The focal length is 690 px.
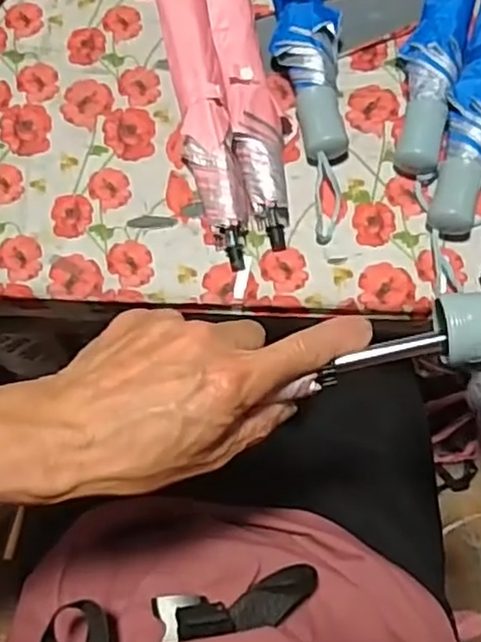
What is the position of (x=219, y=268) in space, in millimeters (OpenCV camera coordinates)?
(-19, -47, 601)

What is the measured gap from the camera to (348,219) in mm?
605

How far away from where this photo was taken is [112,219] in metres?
0.61

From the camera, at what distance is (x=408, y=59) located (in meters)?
0.62

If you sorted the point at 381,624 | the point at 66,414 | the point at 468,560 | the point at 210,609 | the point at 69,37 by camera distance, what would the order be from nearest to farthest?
the point at 66,414, the point at 210,609, the point at 381,624, the point at 69,37, the point at 468,560

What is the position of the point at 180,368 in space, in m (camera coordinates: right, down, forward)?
(-0.028, 0.021, 0.318)

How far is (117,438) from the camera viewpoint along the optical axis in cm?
30.7

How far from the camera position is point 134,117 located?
63.7 centimetres

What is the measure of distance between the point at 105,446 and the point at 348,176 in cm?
39.5

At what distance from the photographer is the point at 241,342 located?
355mm

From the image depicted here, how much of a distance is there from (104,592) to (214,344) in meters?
0.23

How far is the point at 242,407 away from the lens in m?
0.33

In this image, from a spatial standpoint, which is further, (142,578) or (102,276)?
(102,276)

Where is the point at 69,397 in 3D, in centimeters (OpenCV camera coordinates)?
(-7.8, 3.5, 31.5)

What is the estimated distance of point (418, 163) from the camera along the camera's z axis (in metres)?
0.60

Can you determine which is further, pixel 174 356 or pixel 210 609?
pixel 210 609

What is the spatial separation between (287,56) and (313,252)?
0.599 ft

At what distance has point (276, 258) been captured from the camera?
1.969ft

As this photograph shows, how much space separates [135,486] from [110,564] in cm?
20.4

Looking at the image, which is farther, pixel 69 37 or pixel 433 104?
pixel 69 37

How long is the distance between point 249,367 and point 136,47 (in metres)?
0.45

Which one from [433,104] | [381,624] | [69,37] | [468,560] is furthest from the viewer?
[468,560]

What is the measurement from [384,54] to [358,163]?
0.12 meters
